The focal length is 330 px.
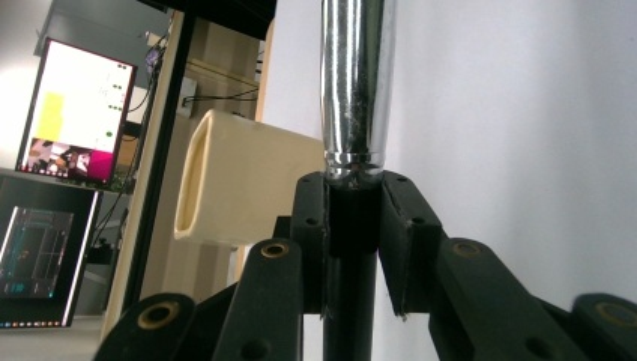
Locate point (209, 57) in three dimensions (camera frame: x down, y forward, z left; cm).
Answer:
(-56.8, 151.5, 51.1)

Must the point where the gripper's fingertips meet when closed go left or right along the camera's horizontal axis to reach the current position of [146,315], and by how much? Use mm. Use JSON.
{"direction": "left", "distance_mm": 39}

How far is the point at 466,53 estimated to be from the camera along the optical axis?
0.592ft

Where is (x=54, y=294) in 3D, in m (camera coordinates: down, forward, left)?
(0.491, 1.392, 1.138)

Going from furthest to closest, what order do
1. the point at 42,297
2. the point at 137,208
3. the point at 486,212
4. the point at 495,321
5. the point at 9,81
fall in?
the point at 9,81 → the point at 42,297 → the point at 137,208 → the point at 486,212 → the point at 495,321

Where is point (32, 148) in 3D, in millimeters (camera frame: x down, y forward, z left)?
(-137, 1404, 1246)

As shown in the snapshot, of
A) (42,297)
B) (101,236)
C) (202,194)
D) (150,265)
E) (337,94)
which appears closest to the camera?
(337,94)

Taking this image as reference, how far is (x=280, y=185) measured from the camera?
21.0 cm

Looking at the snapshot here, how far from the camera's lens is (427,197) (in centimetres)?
18.4

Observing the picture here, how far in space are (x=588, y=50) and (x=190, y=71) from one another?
5.095ft

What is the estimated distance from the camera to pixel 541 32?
0.146 m

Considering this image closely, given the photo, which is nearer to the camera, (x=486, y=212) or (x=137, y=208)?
(x=486, y=212)

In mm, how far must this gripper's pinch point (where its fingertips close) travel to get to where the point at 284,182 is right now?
104

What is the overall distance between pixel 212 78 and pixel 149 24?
2430 millimetres

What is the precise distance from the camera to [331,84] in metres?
0.074

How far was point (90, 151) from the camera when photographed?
4.968 feet

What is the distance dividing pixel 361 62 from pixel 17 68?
3.895m

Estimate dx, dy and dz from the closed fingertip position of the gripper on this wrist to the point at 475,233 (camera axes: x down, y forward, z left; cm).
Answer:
(1.8, 4.1, -6.5)

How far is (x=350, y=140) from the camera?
3.01 inches

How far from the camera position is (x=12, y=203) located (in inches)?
53.53

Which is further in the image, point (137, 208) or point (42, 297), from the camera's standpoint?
point (42, 297)

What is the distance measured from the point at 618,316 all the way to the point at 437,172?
13.1 centimetres

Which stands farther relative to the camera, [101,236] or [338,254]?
[101,236]

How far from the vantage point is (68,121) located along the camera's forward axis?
146.3cm

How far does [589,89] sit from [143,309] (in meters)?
0.163

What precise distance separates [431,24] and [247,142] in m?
0.140

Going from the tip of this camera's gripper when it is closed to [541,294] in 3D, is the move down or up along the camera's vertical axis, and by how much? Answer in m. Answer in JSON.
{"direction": "down", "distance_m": 0.037}
